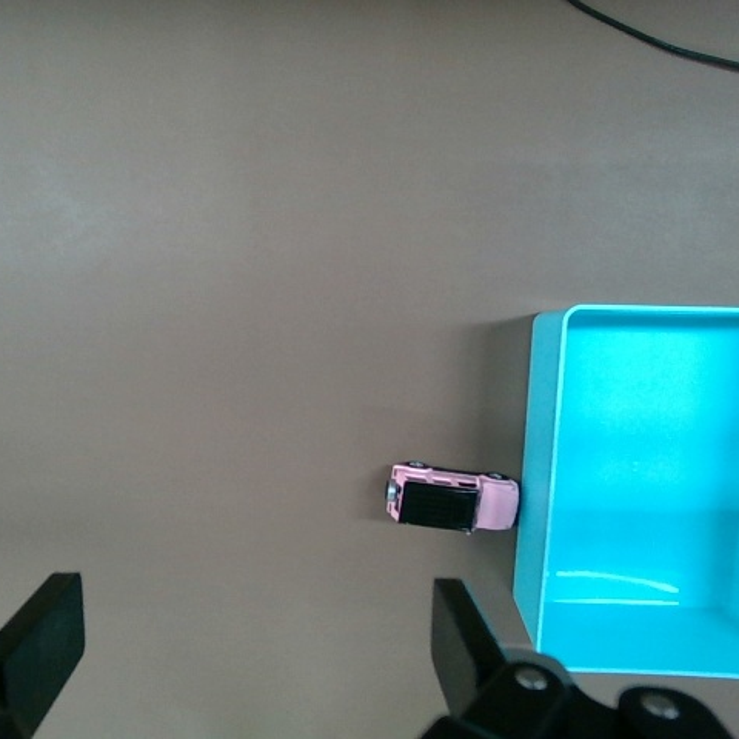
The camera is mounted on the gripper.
(1) Would the gripper still be short of the bin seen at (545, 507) after advancing 80 centimeters in the direction it points? Reply YES or NO.
Solution: NO
(2) Would a move to the left bring the gripper in line with the bin? Reply YES or NO.
Solution: NO
(3) What lateral offset do the fingertips have to make up to be aligned with the jeep?
Solution: 15 centimeters to the right
(4) Along the direction of approach, how far does the jeep lie ahead of the tips?
Solution: around 38 centimeters
